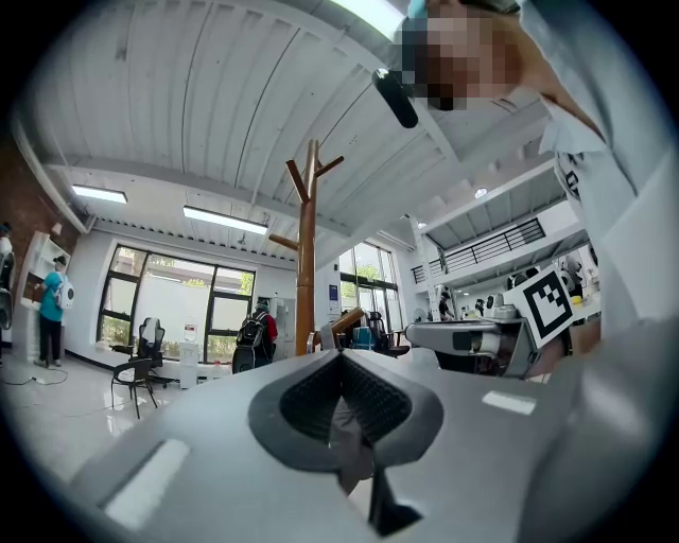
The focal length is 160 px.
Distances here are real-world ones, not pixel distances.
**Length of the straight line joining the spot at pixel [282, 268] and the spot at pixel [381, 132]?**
roughly 3.53 metres

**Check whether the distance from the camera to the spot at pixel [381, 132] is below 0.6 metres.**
No

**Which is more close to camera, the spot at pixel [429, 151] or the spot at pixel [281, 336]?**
I'd say the spot at pixel [429, 151].

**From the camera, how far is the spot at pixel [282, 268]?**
Somewhere near 3.98 metres.

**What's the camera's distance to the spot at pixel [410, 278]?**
The depth is 6.25 metres.

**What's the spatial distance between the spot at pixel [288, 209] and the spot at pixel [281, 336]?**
Somewhere around 2.38 metres.

